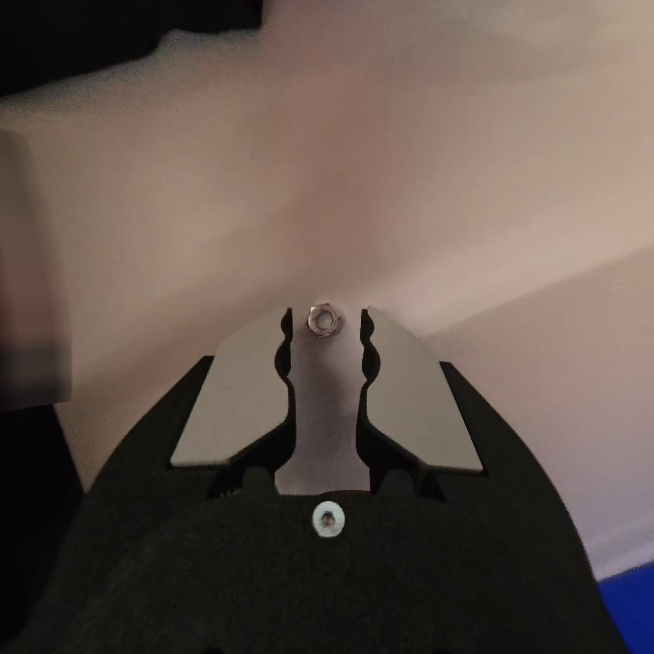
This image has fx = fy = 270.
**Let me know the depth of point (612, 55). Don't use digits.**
fifteen centimetres

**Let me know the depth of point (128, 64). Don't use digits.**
sixteen centimetres

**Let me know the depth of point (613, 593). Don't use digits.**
thirteen centimetres

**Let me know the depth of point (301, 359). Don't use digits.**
fifteen centimetres

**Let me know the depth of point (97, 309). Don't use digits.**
fifteen centimetres

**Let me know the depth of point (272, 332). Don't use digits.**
ten centimetres

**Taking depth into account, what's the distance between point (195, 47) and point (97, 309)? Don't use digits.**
sixteen centimetres

